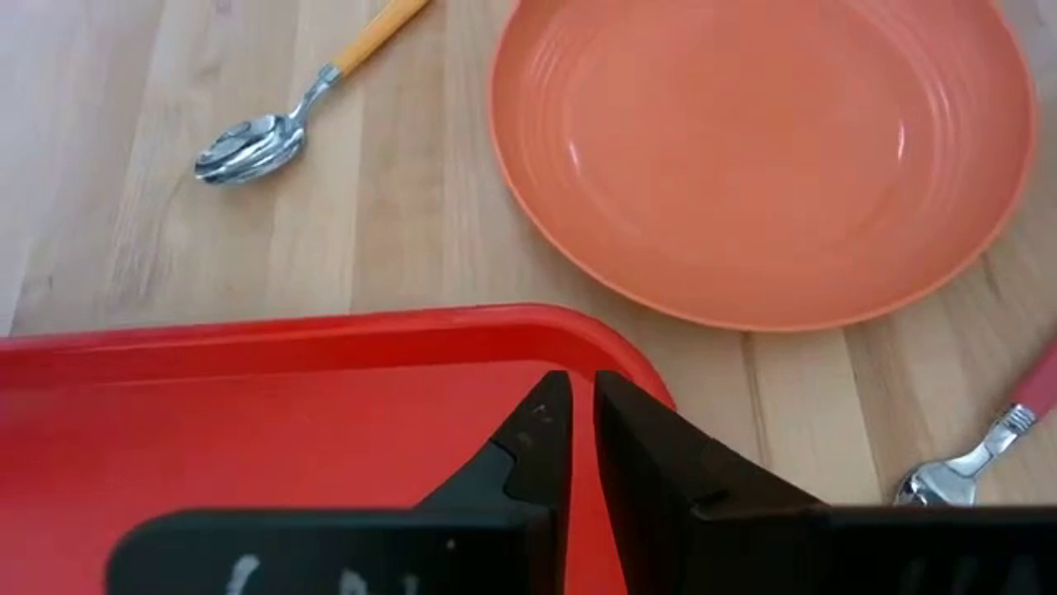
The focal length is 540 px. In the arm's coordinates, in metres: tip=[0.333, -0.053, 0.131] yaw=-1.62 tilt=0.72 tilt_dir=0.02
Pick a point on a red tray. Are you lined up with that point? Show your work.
Red tray: pixel (255, 414)
Going straight down, the gripper lands at: (576, 456)
Offset right in the picture ≈ -0.156 m
Offset up in the picture ≈ 0.021 m
Picture right, in the arm's axes = (cos(yaw), sin(yaw)) = (cos(-1.62), sin(-1.62)) = (-0.049, -0.999)
Picture up, in the arm's axes = (-sin(yaw), cos(yaw)) = (0.999, -0.049)
Move = offset right × picture right + offset up × picture up = -0.156 × (-0.049, -0.999) + 0.021 × (0.999, -0.049) = (0.029, 0.155) m
New position = tip + move = (0.333, -0.053) + (0.029, 0.155) = (0.362, 0.102) m
Length of the move = √(0.029² + 0.155²) = 0.158 m
Lined up (within 0.02 m)? 0.158 ≥ 0.02, so no
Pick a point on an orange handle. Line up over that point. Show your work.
Orange handle: pixel (372, 33)
Going straight down, the gripper lands at: (576, 456)
Offset right in the picture ≈ -0.113 m
Offset up in the picture ≈ 0.240 m
Picture right, in the arm's axes = (cos(yaw), sin(yaw)) = (cos(-1.62), sin(-1.62)) = (-0.049, -0.999)
Picture up, in the arm's axes = (-sin(yaw), cos(yaw)) = (0.999, -0.049)
Move = offset right × picture right + offset up × picture up = -0.113 × (-0.049, -0.999) + 0.240 × (0.999, -0.049) = (0.245, 0.101) m
New position = tip + move = (0.333, -0.053) + (0.245, 0.101) = (0.578, 0.048) m
Length of the move = √(0.245² + 0.101²) = 0.265 m
Lined up before the move (within 0.02 m)? 0.265 ≥ 0.02, so no
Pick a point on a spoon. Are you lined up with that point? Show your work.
Spoon: pixel (255, 147)
Going straight down, the gripper lands at: (576, 456)
Offset right in the picture ≈ -0.168 m
Offset up in the picture ≈ 0.160 m
Picture right, in the arm's axes = (cos(yaw), sin(yaw)) = (cos(-1.62), sin(-1.62)) = (-0.049, -0.999)
Picture up, in the arm's axes = (-sin(yaw), cos(yaw)) = (0.999, -0.049)
Move = offset right × picture right + offset up × picture up = -0.168 × (-0.049, -0.999) + 0.160 × (0.999, -0.049) = (0.168, 0.160) m
New position = tip + move = (0.333, -0.053) + (0.168, 0.160) = (0.501, 0.107) m
Length of the move = √(0.168² + 0.160²) = 0.232 m
Lined up (within 0.02 m)? 0.232 ≥ 0.02, so no
